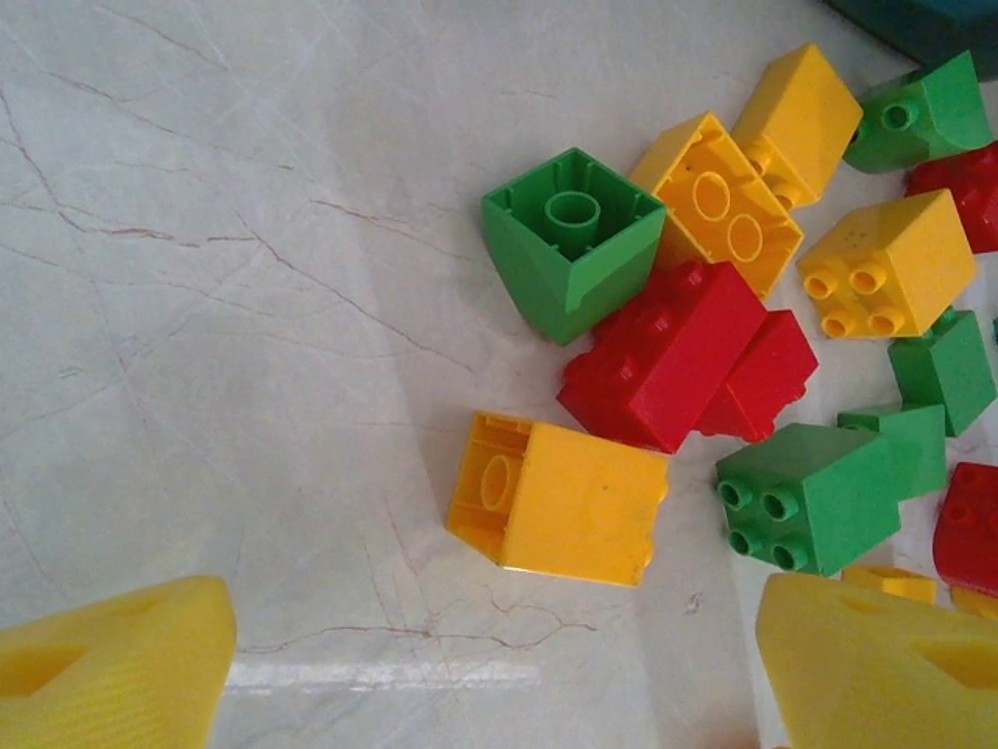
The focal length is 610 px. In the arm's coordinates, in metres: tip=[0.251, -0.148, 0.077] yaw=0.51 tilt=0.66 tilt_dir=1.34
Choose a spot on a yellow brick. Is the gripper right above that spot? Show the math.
Yellow brick: at (881, 276)
Going straight down, the gripper lands at: (375, 526)
Offset right in the image ≈ 0.146 m
Offset up in the image ≈ 0.066 m
Image right, in the arm's axes = (cos(yaw), sin(yaw)) = (cos(0.51), sin(0.51)) = (0.873, 0.488)
Image up, in the arm's axes = (-sin(yaw), cos(yaw)) = (-0.488, 0.873)
Move = offset right · image right + offset up · image up = 0.146 · (0.873, 0.488) + 0.066 · (-0.488, 0.873) = (0.095, 0.129) m
Target = tip + move = (0.251, -0.148) + (0.095, 0.129) = (0.346, -0.019) m
Distance to move = √(0.095² + 0.129²) = 0.160 m
Lined up (within 0.02 m)? 0.160 ≥ 0.02, so no
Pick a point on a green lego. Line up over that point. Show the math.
Green lego: at (573, 233)
Going straight down, the gripper lands at: (375, 526)
Offset right in the image ≈ 0.040 m
Offset up in the image ≈ 0.069 m
Image right, in the arm's axes = (cos(yaw), sin(yaw)) = (cos(0.51), sin(0.51)) = (0.873, 0.488)
Image up, in the arm's axes = (-sin(yaw), cos(yaw)) = (-0.488, 0.873)
Move = offset right · image right + offset up · image up = 0.040 · (0.873, 0.488) + 0.069 · (-0.488, 0.873) = (0.001, 0.080) m
Target = tip + move = (0.251, -0.148) + (0.001, 0.080) = (0.252, -0.068) m
Distance to move = √(0.001² + 0.080²) = 0.080 m
Lined up to begin with (within 0.02 m)? 0.080 ≥ 0.02, so no
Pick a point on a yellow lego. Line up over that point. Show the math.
Yellow lego: at (552, 500)
Going straight down, the gripper lands at: (375, 526)
Offset right in the image ≈ 0.028 m
Offset up in the image ≈ 0.009 m
Image right, in the arm's axes = (cos(yaw), sin(yaw)) = (cos(0.51), sin(0.51)) = (0.873, 0.488)
Image up, in the arm's axes = (-sin(yaw), cos(yaw)) = (-0.488, 0.873)
Move = offset right · image right + offset up · image up = 0.028 · (0.873, 0.488) + 0.009 · (-0.488, 0.873) = (0.020, 0.022) m
Target = tip + move = (0.251, -0.148) + (0.020, 0.022) = (0.271, -0.126) m
Distance to move = √(0.020² + 0.022²) = 0.030 m
Lined up to begin with (within 0.02 m)? 0.030 ≥ 0.02, so no
